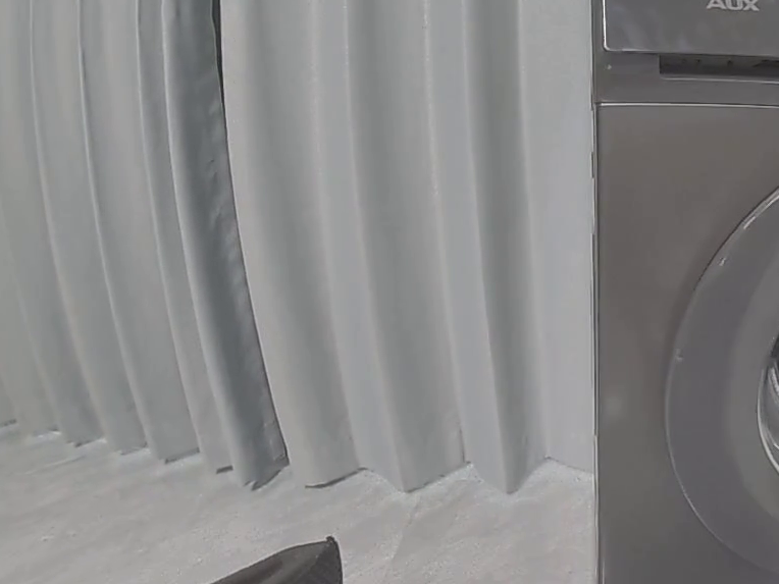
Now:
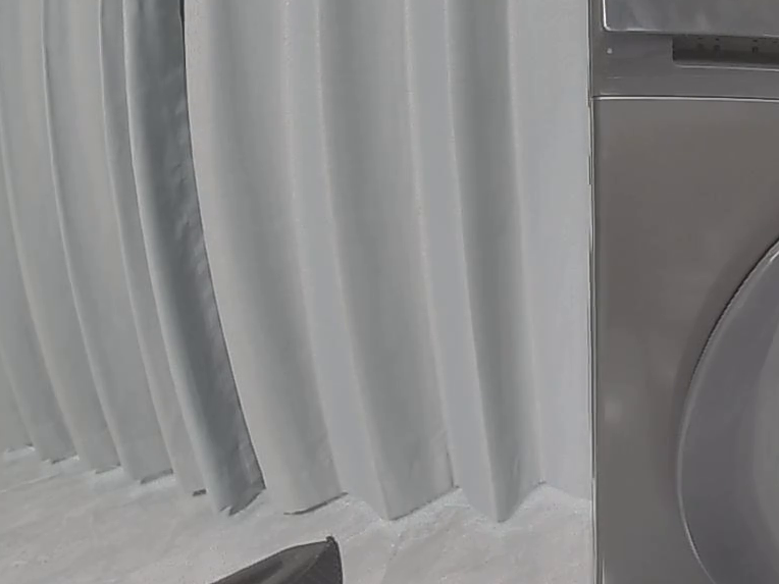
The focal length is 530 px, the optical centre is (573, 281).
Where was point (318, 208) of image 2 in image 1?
[345, 200]
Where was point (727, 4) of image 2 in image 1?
[704, 28]
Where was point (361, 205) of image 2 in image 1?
[384, 197]
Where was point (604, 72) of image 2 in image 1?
[604, 84]
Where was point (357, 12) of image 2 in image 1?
[381, 22]
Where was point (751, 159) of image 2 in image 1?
[724, 153]
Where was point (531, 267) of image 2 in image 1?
[539, 255]
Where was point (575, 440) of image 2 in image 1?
[579, 416]
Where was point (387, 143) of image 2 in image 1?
[409, 141]
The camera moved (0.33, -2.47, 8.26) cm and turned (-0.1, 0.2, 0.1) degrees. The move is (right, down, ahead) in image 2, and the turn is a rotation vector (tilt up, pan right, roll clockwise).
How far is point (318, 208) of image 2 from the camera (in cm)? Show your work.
Same point in image 1: (345, 200)
Lens distortion: too large to triangulate
Estimated depth: about 77.5 cm
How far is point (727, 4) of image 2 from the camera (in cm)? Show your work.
Same point in image 1: (704, 28)
Lens distortion: too large to triangulate
Estimated depth: about 30.5 cm
